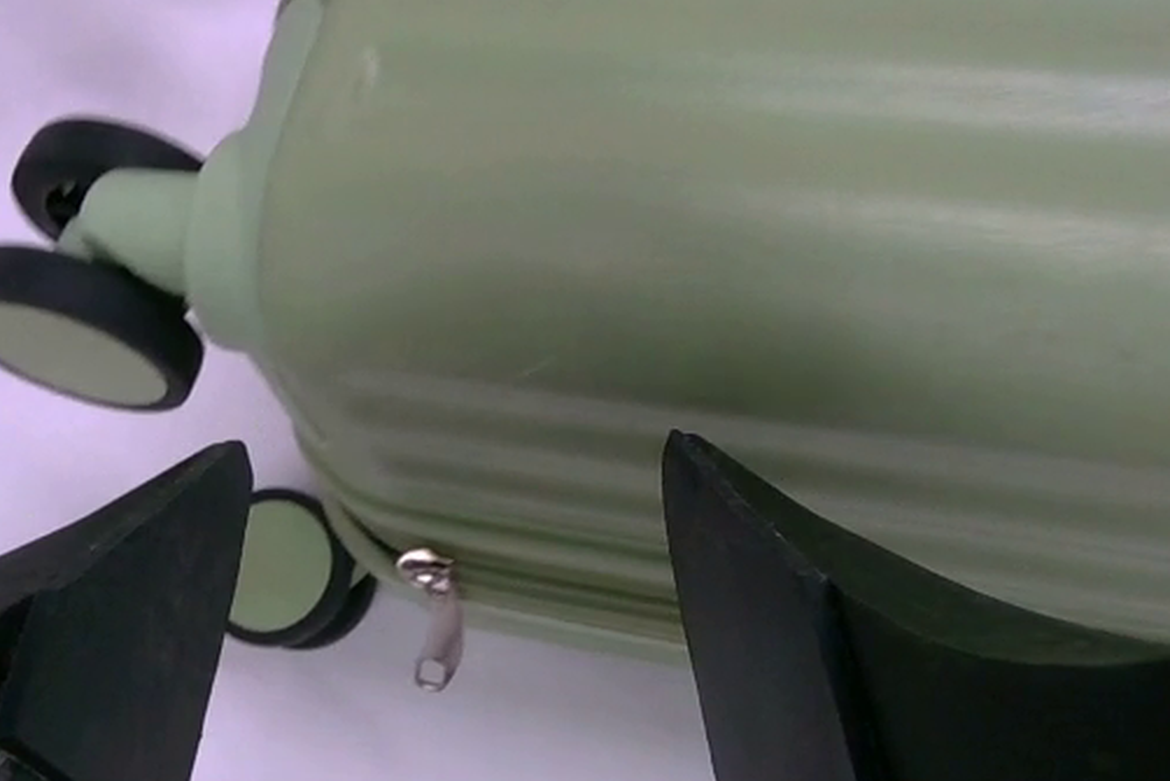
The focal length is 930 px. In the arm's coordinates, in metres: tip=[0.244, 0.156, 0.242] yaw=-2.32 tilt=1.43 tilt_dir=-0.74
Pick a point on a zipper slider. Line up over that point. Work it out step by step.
Zipper slider: pixel (423, 570)
Going straight down, the gripper lands at: (521, 709)
Offset right in the image ≈ -0.018 m
Offset up in the image ≈ 0.011 m
Image right, in the arm's axes = (cos(yaw), sin(yaw)) = (cos(-2.32), sin(-2.32)) = (-0.681, -0.732)
Image up, in the arm's axes = (-sin(yaw), cos(yaw)) = (0.732, -0.681)
Move = offset right × image right + offset up × image up = -0.018 × (-0.681, -0.732) + 0.011 × (0.732, -0.681) = (0.020, 0.006) m
Goal = tip + move = (0.244, 0.156) + (0.020, 0.006) = (0.264, 0.162) m
Distance to move = √(0.020² + 0.006²) = 0.021 m
Lined up already (within 0.02 m)? 0.021 ≥ 0.02, so no
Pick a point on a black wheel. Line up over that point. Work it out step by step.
Black wheel: pixel (71, 150)
Going straight down, the gripper lands at: (521, 709)
Offset right in the image ≈ -0.087 m
Offset up in the image ≈ 0.080 m
Image right, in the arm's axes = (cos(yaw), sin(yaw)) = (cos(-2.32), sin(-2.32)) = (-0.681, -0.732)
Image up, in the arm's axes = (-sin(yaw), cos(yaw)) = (0.732, -0.681)
Move = offset right × image right + offset up × image up = -0.087 × (-0.681, -0.732) + 0.080 × (0.732, -0.681) = (0.118, 0.009) m
Goal = tip + move = (0.244, 0.156) + (0.118, 0.009) = (0.362, 0.165) m
Distance to move = √(0.118² + 0.009²) = 0.118 m
Lined up already (within 0.02 m)? 0.118 ≥ 0.02, so no
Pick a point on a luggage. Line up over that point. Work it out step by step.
Luggage: pixel (770, 115)
Going straight down, the gripper lands at: (521, 709)
Offset right in the image ≈ 0.052 m
Offset up in the image ≈ 0.041 m
Image right, in the arm's axes = (cos(yaw), sin(yaw)) = (cos(-2.32), sin(-2.32)) = (-0.681, -0.732)
Image up, in the arm's axes = (-sin(yaw), cos(yaw)) = (0.732, -0.681)
Move = offset right × image right + offset up × image up = 0.052 × (-0.681, -0.732) + 0.041 × (0.732, -0.681) = (-0.005, -0.066) m
Goal = tip + move = (0.244, 0.156) + (-0.005, -0.066) = (0.239, 0.090) m
Distance to move = √((-0.005)² + (-0.066)²) = 0.066 m
Lined up already (within 0.02 m)? 0.066 ≥ 0.02, so no
